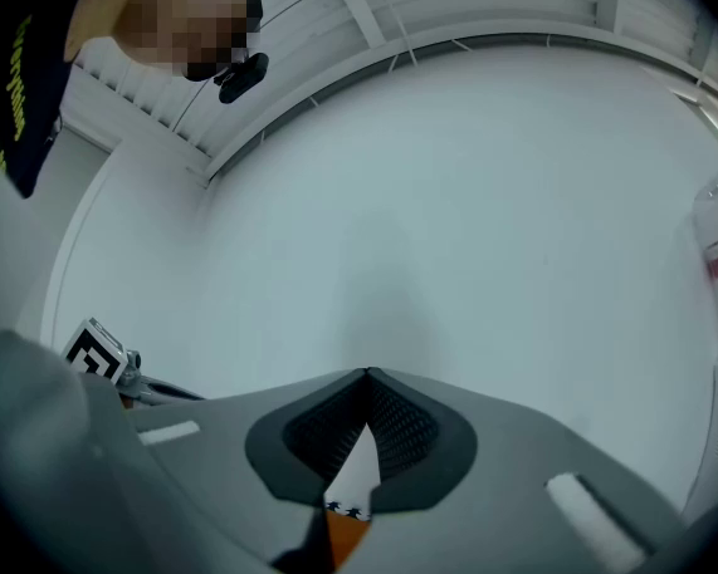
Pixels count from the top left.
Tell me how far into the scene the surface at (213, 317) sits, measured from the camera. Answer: 89.4 centimeters.
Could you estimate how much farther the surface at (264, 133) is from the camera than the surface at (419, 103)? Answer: 62.4 centimeters.
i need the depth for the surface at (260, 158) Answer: 113.9 centimeters.
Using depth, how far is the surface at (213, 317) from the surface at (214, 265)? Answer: 32.8 centimeters.
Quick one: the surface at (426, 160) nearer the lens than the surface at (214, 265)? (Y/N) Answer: Y.
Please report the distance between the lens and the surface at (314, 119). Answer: 95.5 centimeters.
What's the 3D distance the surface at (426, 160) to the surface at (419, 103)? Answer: 40.5 centimeters.
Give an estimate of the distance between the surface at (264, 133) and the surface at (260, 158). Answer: 35.8 centimeters.
